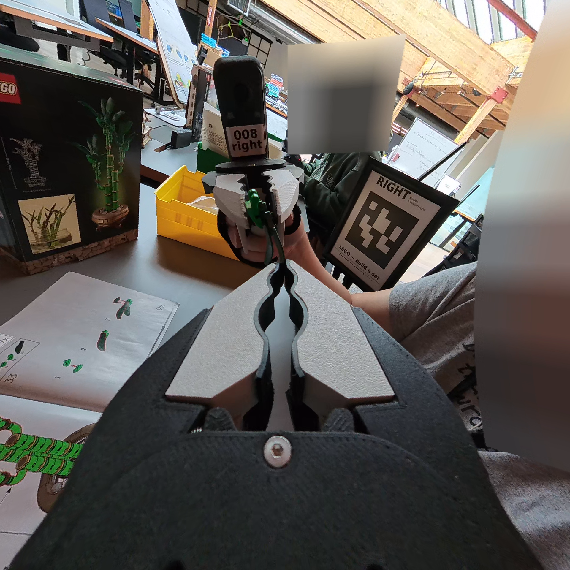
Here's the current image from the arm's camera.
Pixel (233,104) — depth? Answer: about 0.227 m
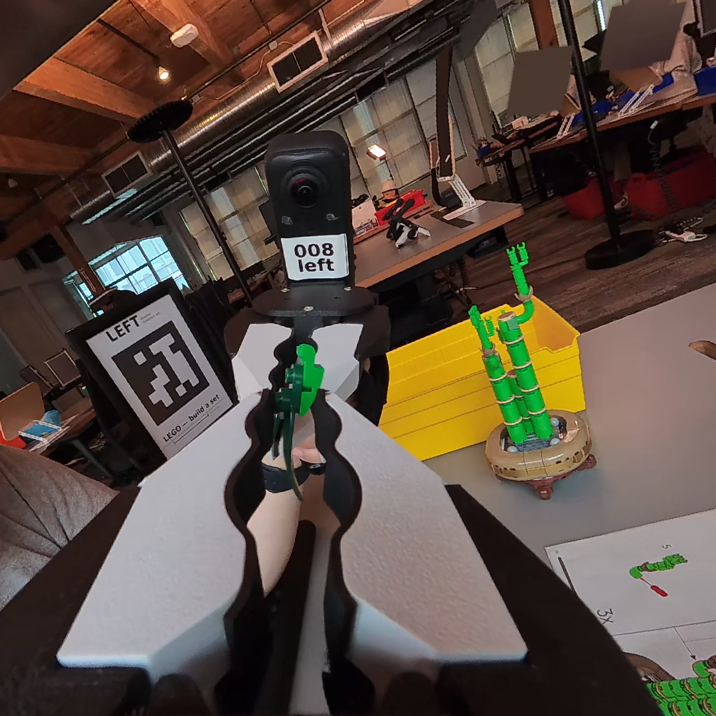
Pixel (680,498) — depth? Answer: about 0.420 m
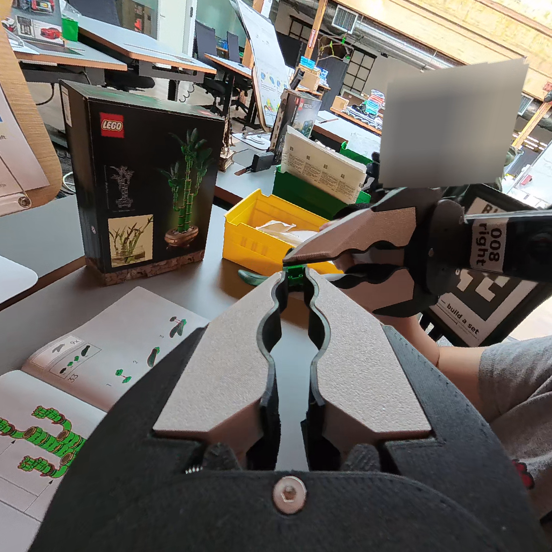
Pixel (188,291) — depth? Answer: about 0.525 m
